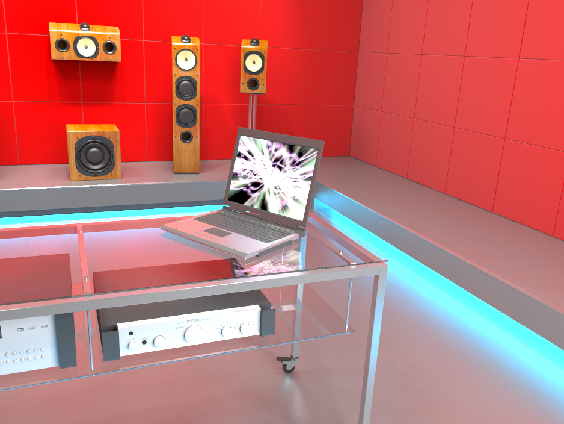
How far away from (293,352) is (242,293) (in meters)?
0.70

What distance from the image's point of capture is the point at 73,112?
430 cm

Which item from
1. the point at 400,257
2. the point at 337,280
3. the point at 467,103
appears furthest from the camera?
the point at 467,103

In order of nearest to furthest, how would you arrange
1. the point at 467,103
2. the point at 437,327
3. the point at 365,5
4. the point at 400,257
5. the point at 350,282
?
the point at 350,282 < the point at 437,327 < the point at 400,257 < the point at 467,103 < the point at 365,5

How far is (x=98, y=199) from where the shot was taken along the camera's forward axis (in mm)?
3796

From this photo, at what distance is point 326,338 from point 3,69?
3273mm

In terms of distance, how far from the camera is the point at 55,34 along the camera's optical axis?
12.8 feet

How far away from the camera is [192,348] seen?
1.37 m

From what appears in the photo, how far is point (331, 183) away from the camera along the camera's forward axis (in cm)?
420

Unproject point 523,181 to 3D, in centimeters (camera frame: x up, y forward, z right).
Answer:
(19, 335, 152)

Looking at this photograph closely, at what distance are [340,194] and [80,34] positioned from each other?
2253 millimetres

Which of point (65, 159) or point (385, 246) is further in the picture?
point (65, 159)

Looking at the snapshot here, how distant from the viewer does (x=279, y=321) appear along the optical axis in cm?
153

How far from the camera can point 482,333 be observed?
98.6 inches

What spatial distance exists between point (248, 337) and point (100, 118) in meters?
3.46

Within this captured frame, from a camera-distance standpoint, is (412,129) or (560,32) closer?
(560,32)

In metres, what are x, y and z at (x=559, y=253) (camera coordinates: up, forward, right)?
(-0.23, 2.88, 1.50)

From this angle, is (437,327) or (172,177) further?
(172,177)

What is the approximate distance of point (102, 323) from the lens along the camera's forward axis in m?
1.29

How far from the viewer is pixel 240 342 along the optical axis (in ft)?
4.62

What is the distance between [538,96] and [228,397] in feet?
8.34

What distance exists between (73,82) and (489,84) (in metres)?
3.12

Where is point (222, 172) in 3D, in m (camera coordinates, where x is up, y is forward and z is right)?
(0.32, 4.37, -0.49)
